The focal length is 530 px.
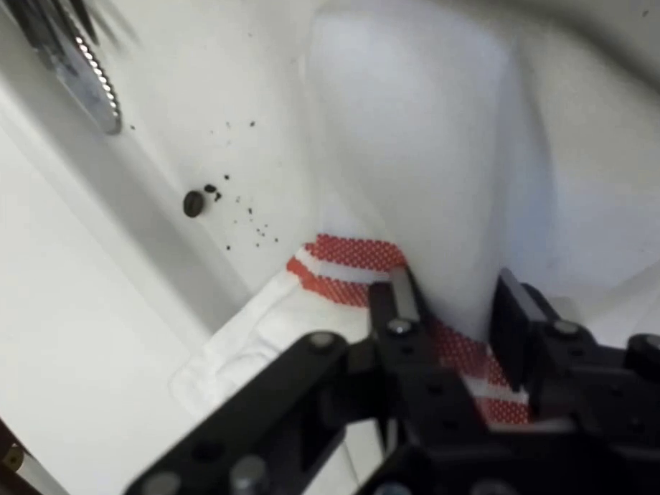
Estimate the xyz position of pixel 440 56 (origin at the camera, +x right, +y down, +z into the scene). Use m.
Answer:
(0.030, -0.051, 0.140)

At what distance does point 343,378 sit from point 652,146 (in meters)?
0.115

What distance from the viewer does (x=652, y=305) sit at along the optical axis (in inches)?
7.66

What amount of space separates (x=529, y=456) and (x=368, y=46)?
0.107m

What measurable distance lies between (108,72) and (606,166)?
17.5 cm

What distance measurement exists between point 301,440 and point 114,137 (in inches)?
5.88

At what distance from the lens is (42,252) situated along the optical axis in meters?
0.237

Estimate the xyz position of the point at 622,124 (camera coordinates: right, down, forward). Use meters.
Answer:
(0.086, -0.036, 0.152)

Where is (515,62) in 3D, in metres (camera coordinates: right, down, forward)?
(0.052, -0.052, 0.145)

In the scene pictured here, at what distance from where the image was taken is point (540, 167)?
0.160 m

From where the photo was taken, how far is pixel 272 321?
19.0 centimetres

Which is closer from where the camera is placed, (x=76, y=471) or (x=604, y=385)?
(x=604, y=385)

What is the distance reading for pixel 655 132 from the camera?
15.1cm

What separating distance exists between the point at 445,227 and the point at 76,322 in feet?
0.617

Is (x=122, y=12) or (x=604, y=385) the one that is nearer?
(x=604, y=385)

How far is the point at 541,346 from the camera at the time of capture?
0.416 feet

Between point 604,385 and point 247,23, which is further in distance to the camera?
point 247,23

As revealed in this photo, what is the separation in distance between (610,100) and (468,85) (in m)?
0.045

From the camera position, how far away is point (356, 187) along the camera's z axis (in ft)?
0.554

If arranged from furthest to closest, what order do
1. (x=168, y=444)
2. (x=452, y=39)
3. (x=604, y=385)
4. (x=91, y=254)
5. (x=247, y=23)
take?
1. (x=168, y=444)
2. (x=91, y=254)
3. (x=247, y=23)
4. (x=452, y=39)
5. (x=604, y=385)

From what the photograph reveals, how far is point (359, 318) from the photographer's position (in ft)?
0.579

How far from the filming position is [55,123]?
193 millimetres

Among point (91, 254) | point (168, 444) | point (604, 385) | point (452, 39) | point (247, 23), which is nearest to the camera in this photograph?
point (604, 385)
